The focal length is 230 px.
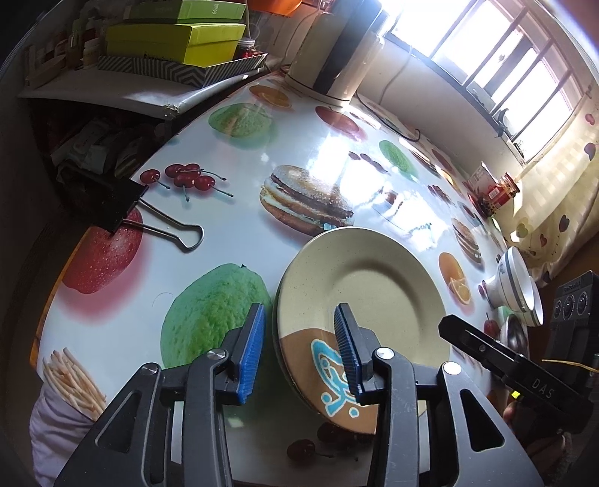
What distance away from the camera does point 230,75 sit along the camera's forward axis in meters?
0.304

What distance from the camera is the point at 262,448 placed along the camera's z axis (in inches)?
3.96

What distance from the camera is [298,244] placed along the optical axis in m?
0.184

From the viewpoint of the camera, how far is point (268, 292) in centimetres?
15.5

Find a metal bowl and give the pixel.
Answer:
[515,333]

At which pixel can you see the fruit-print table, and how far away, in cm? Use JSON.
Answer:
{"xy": [232, 240], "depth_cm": 16.4}

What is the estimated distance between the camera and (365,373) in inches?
2.71

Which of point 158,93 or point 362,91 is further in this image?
point 362,91

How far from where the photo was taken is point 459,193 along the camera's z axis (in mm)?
433

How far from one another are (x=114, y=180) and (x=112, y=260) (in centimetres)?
45.9

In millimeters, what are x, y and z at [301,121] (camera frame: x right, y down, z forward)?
(6, -182, 287)

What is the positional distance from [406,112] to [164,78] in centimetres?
64.1

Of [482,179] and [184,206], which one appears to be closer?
[184,206]

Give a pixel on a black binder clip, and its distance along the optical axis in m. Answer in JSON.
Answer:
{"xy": [124, 210], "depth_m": 0.137}

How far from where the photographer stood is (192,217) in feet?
0.524

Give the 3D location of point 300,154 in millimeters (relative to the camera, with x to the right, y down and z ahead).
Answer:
(3, -111, 245)

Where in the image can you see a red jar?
[502, 191]

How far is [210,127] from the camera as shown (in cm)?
21.5

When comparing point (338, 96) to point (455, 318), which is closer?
point (455, 318)

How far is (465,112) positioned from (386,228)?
0.633m

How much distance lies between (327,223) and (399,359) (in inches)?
5.97
